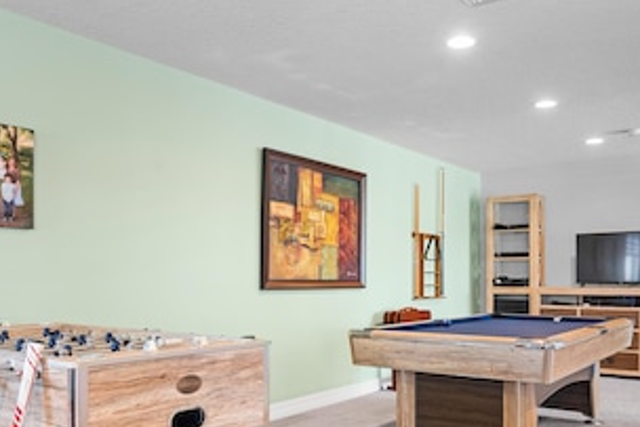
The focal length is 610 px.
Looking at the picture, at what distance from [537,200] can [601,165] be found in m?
0.81

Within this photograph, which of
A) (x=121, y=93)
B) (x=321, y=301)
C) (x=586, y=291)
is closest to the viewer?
(x=121, y=93)

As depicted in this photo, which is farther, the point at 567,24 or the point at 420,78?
the point at 420,78

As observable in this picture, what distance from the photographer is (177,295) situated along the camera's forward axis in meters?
3.98

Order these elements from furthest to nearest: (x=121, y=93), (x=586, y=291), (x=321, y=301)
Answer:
(x=586, y=291) → (x=321, y=301) → (x=121, y=93)

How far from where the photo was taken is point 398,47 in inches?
147

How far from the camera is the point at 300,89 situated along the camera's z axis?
452cm

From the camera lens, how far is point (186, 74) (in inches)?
166

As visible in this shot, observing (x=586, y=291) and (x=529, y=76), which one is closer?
(x=529, y=76)

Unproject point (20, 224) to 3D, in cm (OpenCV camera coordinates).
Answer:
(-152, 7, 324)

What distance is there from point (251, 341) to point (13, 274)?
172 cm

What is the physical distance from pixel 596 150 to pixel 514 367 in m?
4.32

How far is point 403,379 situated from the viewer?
11.8 ft

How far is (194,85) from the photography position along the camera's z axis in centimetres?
426

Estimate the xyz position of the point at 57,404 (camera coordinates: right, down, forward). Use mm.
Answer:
(-696, 515, 1627)

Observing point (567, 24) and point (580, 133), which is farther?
point (580, 133)

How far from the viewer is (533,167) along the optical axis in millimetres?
7479

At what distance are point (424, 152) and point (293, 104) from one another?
2.22 metres

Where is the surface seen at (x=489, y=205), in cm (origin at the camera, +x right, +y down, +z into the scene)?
(211, -8, 755)

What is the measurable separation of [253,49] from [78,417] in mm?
2666

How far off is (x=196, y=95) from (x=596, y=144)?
13.5 feet

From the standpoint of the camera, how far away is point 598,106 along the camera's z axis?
16.0ft

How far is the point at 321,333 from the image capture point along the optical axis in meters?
5.08
